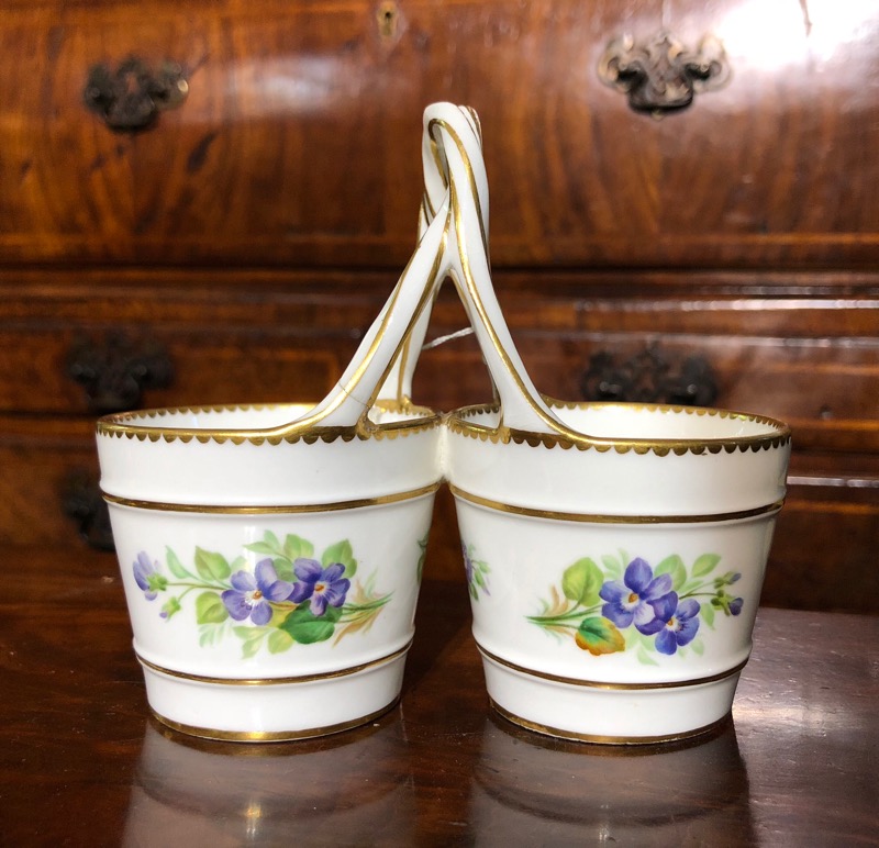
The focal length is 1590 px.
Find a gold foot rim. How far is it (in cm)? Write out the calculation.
Pixel: (603, 737)
Edges: (491, 706), (729, 720)
Size in the image = sqrt((729 - 491)^2 + (720 - 706)^2) = 238 px
Real size ≈ 5.4 cm
Distance = focal length * real size / size in the image = 1590 * 5.4 / 238 = 36.1 cm
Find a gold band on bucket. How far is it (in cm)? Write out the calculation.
Pixel: (269, 508)
Edges: (108, 501), (437, 488)
Size in the image = sqrt((437 - 108)^2 + (501 - 488)^2) = 329 px
Real size ≈ 7.4 cm
Distance = focal length * real size / size in the image = 1590 * 7.4 / 329 = 35.8 cm
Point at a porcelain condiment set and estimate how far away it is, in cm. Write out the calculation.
Pixel: (356, 510)
Edges: (114, 526), (774, 521)
Size in the image = sqrt((774 - 114)^2 + (526 - 521)^2) = 660 px
Real size ≈ 14.7 cm
Distance = focal length * real size / size in the image = 1590 * 14.7 / 660 = 35.4 cm
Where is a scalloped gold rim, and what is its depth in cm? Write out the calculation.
Pixel: (623, 444)
Edges: (445, 421), (788, 437)
Size in the image = sqrt((788 - 445)^2 + (437 - 421)^2) = 343 px
Real size ≈ 7.5 cm
Distance = focal length * real size / size in the image = 1590 * 7.5 / 343 = 34.8 cm
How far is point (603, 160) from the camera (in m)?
0.51
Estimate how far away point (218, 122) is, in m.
0.54
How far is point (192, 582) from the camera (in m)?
0.35
